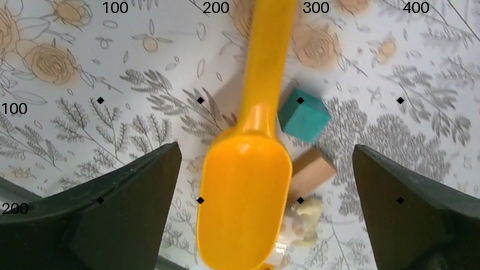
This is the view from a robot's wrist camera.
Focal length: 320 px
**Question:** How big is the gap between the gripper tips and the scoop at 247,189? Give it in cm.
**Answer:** ~7.0 cm

